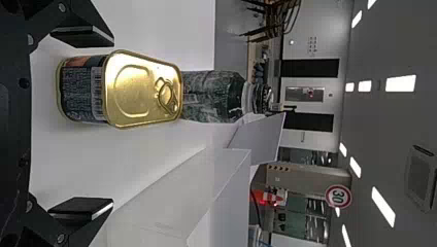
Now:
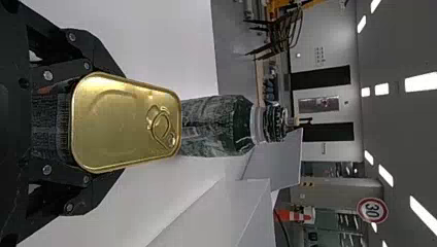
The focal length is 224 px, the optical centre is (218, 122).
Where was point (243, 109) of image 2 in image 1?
[237, 84]
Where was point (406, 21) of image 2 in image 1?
[398, 21]
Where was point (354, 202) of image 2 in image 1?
[323, 188]
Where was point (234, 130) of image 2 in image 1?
[228, 100]
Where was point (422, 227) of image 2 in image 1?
[377, 214]
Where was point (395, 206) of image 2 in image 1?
[358, 195]
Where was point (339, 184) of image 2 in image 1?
[312, 171]
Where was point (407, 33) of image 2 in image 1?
[397, 34]
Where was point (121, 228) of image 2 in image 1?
[128, 170]
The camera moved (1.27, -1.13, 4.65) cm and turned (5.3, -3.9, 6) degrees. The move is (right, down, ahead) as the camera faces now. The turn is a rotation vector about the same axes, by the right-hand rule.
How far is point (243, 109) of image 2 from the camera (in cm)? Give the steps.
Same point in image 1: (237, 84)
Lens distortion: small
Corrected for the turn = (237, 84) rotated by (-5.3, 3.9, -6) degrees = (249, 102)
Shift in y = 102 - 109 = -7 px, too small to triangulate
Depth ≈ 22.2 cm
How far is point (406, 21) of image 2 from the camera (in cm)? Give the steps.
Same point in image 1: (398, 21)
Lens distortion: small
Corrected for the turn = (398, 21) rotated by (-5.3, 3.9, -6) degrees = (405, 21)
Shift in x = 405 - 406 = -1 px, too small to triangulate
Depth ≈ 443.0 cm
